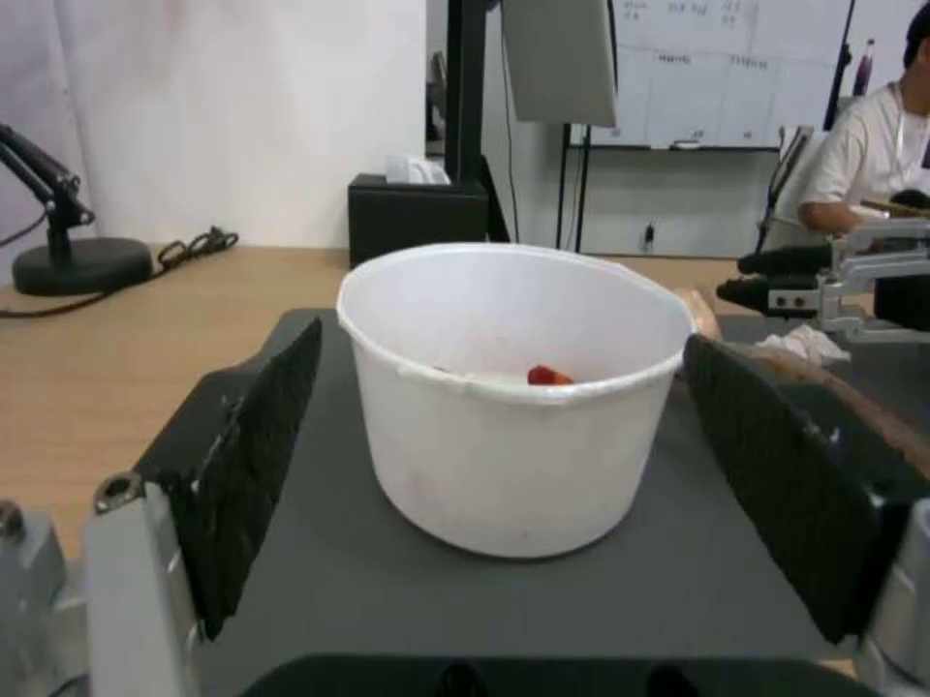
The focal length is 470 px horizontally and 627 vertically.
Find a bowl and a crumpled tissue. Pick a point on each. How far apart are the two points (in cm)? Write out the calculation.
Bowl: pixel (512, 409), depth: about 22.9 cm
Crumpled tissue: pixel (803, 343), depth: about 45.8 cm
Gap across the image: about 31.3 cm
Depth gap = 45.8 - 22.9 = 22.9 cm
Total distance = sqrt(gap across the image^2 + depth gap^2) = sqrt(31.3^2 + 22.9^2) = 38.8 cm
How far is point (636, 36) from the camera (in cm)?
263.1
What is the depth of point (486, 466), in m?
0.25
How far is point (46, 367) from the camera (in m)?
0.44
